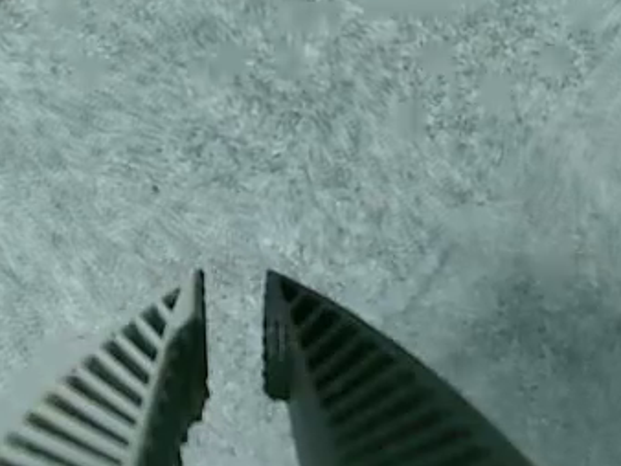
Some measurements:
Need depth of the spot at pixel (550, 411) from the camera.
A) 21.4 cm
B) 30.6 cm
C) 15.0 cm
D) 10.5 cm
A
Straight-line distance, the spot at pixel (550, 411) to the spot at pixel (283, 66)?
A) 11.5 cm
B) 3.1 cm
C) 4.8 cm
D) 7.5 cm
A
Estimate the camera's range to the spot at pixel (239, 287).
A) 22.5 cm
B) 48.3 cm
A
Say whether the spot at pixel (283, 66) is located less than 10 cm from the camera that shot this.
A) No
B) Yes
A
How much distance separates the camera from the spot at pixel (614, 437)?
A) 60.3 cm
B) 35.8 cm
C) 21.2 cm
C
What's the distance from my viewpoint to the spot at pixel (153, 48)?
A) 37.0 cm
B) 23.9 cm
B
